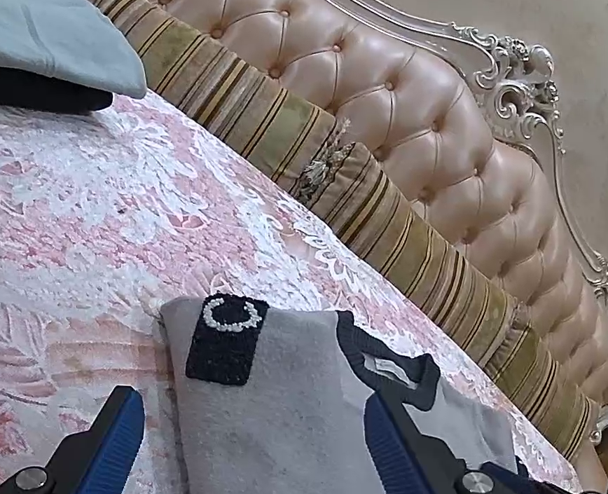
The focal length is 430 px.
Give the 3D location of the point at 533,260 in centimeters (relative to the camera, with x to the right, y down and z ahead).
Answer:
(56.9, 2.2, 96.1)

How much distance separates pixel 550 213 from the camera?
1000 millimetres

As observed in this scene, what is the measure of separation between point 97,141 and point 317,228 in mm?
252

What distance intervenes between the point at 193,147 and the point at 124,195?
0.473ft

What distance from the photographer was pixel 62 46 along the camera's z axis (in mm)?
251

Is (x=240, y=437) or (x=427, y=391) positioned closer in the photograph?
(x=240, y=437)

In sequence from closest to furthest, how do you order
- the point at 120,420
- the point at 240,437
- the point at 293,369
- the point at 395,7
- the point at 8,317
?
the point at 120,420
the point at 8,317
the point at 240,437
the point at 293,369
the point at 395,7

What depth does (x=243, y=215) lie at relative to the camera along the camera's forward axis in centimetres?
36.9

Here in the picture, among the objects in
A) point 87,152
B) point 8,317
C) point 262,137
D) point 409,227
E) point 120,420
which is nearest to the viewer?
point 120,420

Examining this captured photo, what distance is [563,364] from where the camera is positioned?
103.4 centimetres

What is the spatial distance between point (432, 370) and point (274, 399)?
9.44 inches

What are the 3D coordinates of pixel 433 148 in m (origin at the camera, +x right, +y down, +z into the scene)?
(0.276, -0.210, 0.870)

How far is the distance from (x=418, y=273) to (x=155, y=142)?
21.24 inches

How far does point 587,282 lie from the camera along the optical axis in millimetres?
1141

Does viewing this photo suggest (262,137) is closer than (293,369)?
No

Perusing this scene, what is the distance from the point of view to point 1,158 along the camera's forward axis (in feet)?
0.668

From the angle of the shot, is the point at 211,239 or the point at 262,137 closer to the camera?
the point at 211,239

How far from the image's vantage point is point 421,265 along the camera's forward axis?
29.89 inches

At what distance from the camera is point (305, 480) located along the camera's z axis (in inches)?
6.85

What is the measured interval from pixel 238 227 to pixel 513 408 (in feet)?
1.645

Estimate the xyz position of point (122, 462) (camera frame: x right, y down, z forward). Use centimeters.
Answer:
(-4.3, 5.1, 8.8)

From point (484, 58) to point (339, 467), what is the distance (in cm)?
105.0

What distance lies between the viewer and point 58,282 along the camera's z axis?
0.586ft
